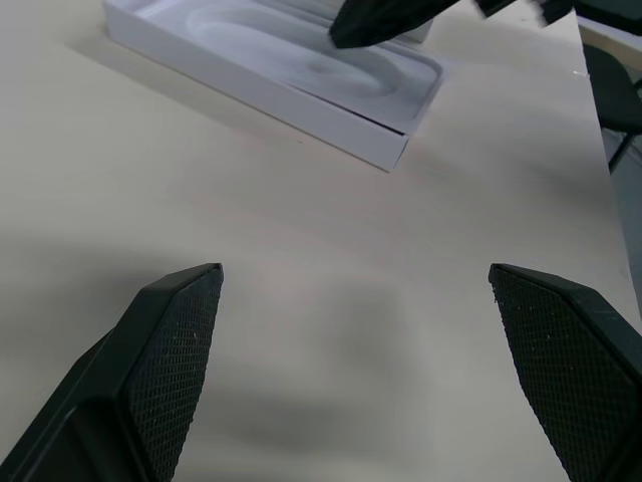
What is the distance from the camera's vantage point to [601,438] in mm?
62

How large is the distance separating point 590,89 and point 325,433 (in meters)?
0.337

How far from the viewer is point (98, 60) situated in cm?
19.3

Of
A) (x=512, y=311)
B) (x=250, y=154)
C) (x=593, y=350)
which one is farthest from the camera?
(x=250, y=154)

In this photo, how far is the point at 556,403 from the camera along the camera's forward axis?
0.074 m

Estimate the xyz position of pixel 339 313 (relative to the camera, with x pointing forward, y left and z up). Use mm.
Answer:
(132, -6, -24)

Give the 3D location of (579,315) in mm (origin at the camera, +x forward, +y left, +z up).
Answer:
(69, -46, -13)

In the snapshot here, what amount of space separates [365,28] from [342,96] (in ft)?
0.113

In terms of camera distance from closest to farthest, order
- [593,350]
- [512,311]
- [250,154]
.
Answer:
[593,350] < [512,311] < [250,154]

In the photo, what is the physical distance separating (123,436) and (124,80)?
0.183 m

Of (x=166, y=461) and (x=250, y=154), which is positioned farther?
(x=250, y=154)

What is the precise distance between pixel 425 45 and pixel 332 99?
0.124 m

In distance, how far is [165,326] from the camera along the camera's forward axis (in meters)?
0.067

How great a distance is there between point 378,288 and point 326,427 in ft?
0.179

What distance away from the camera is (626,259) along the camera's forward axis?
0.190 metres

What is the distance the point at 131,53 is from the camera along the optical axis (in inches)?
7.97

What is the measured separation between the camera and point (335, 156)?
18.9cm

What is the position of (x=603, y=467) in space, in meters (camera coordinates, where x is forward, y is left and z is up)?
(0.062, -0.045, -0.036)

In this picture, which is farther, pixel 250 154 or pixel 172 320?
pixel 250 154

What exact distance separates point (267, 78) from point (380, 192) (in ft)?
0.254

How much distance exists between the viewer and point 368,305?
0.136 meters

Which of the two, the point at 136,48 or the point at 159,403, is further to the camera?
the point at 136,48

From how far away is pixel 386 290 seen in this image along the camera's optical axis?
0.467 feet
